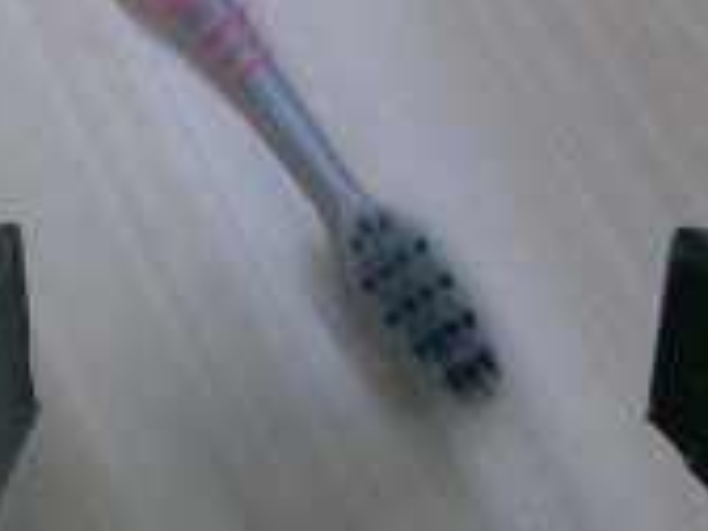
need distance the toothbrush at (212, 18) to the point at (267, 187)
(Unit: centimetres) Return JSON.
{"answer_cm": 2.7}
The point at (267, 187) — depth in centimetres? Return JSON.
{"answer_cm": 13.3}
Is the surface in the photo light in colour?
Yes, it's light.
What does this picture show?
A grey toothbrush with pink bands on its handle lies on a pale, wood-look surface between two dark gripper fingers.
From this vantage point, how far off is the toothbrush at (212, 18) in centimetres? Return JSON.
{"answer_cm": 13.4}
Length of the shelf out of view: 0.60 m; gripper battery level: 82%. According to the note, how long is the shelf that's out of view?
0.60 m
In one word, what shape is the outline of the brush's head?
Oval
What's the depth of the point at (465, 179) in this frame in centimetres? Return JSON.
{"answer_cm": 14.0}
